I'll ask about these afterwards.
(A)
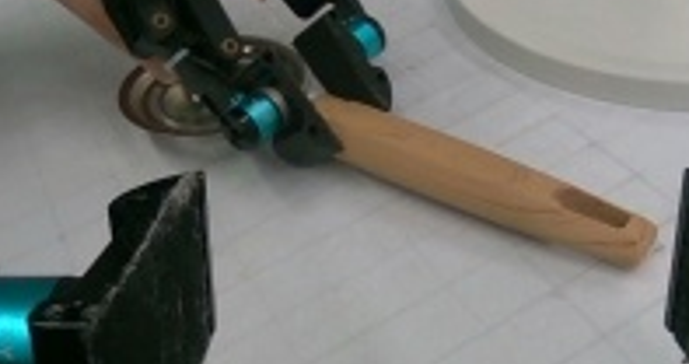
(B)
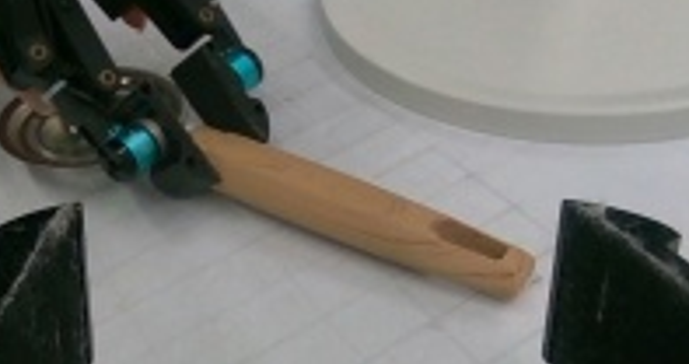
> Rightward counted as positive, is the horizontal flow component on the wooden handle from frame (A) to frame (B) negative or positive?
negative
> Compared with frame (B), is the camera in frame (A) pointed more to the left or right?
left
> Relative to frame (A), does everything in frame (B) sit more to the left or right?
left
